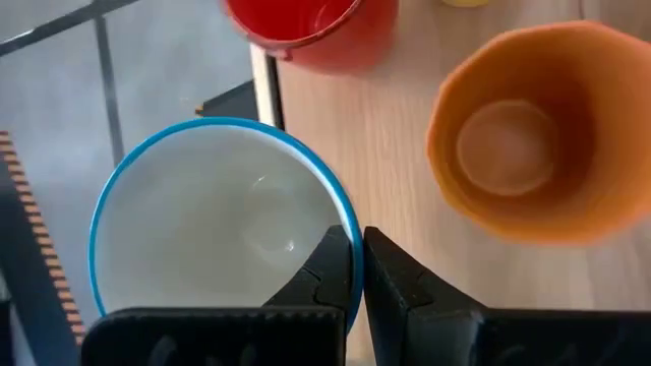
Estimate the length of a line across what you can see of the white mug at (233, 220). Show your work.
Actual size ≈ 8.4 cm
Endpoints: (94, 213), (359, 227)
Size in the image = √((359 − 94)² + (227 − 213)²) = 265 px
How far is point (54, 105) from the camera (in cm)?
166.9
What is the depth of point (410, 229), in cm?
23.9
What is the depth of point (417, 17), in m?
0.230
